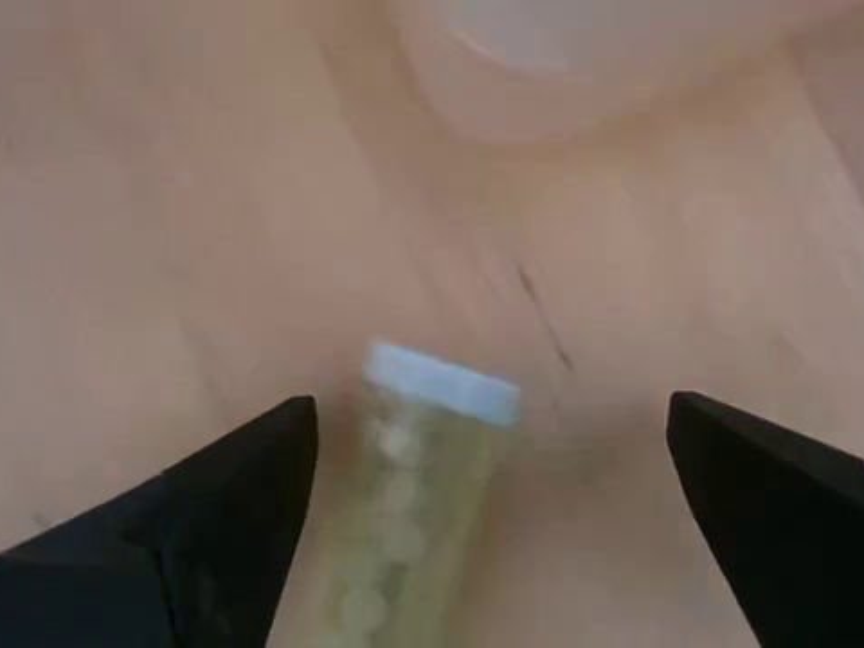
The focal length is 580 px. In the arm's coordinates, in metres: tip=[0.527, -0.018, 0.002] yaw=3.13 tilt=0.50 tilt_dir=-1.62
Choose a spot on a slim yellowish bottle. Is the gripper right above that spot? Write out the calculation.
Slim yellowish bottle: pixel (411, 495)
Where the gripper would land: (499, 421)
Offset right in the image ~ -0.017 m
Offset up in the image ~ -0.013 m
Image right, in the arm's axes = (cos(yaw), sin(yaw)) = (cos(3.13), sin(3.13)) = (-1.000, 0.012)
Image up, in the arm's axes = (-sin(yaw), cos(yaw)) = (-0.012, -1.000)
Move = offset right * image right + offset up * image up = -0.017 * (-1.000, 0.012) + (-0.013) * (-0.012, -1.000) = (0.017, 0.013) m
New position = tip + move = (0.527, -0.018) + (0.017, 0.013) = (0.544, -0.005) m
Length of the move = sqrt(0.017**2 + 0.013**2) = 0.021 m
Lined up (within 0.02 m)? 0.021 >= 0.02, so no
